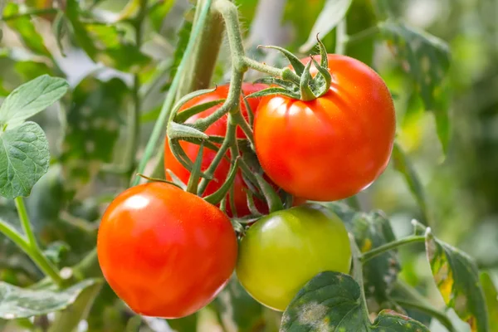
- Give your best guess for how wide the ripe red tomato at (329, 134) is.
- about 6.8cm
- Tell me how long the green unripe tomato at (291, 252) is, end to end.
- about 5.7cm
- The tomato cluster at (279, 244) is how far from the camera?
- about 41.9cm
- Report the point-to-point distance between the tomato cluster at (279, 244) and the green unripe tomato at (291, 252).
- about 0.7cm
